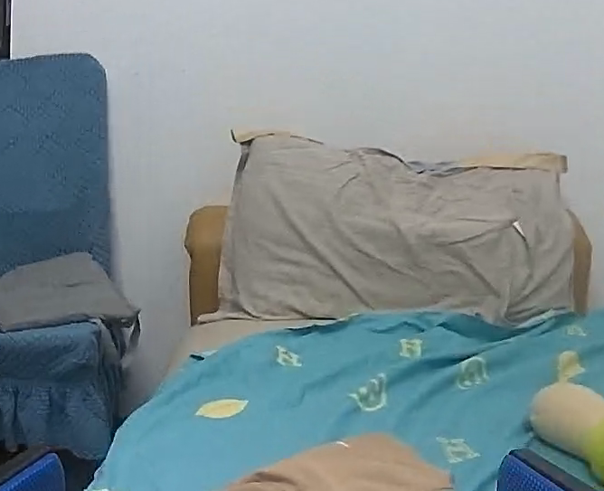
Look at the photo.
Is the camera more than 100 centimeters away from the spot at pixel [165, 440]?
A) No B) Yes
A
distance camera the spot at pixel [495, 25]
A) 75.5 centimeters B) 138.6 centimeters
B
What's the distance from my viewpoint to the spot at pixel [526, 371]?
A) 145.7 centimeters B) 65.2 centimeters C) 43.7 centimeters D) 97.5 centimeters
D
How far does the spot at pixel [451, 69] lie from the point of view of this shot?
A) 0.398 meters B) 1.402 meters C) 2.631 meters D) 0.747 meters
B
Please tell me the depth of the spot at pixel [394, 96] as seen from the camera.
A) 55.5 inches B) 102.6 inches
A
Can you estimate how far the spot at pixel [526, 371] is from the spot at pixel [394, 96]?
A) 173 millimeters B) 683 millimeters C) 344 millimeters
B
